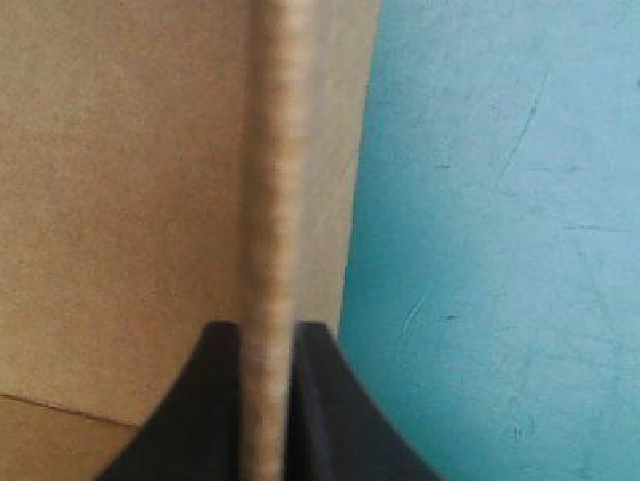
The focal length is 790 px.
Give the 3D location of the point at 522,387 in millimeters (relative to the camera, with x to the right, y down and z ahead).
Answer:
(72, 52, 295)

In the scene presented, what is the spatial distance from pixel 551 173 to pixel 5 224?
0.188 metres

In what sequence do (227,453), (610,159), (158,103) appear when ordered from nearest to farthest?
(227,453) < (158,103) < (610,159)

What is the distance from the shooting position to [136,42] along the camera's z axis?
169 mm

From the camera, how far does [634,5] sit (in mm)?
281

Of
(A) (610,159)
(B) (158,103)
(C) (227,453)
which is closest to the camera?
(C) (227,453)

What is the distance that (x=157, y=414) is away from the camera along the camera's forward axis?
92 mm

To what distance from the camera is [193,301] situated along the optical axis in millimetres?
190

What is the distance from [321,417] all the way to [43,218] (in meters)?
0.119

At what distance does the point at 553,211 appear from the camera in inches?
11.38

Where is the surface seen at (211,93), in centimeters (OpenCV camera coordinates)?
(-2.4, -3.2, 17.1)

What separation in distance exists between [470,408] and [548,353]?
0.111 feet

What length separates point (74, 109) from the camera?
176 mm

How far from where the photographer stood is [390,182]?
29.3 centimetres

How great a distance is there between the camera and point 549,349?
11.52 inches

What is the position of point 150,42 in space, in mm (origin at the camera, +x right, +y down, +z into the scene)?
(-37, -43, 168)

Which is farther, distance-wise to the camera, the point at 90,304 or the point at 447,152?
the point at 447,152

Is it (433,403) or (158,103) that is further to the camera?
(433,403)

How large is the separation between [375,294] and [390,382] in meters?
0.032

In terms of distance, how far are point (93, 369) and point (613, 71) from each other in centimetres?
20.3

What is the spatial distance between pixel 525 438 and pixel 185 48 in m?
0.198

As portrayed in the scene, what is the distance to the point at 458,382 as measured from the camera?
297 mm

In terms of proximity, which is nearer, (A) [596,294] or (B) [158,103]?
(B) [158,103]
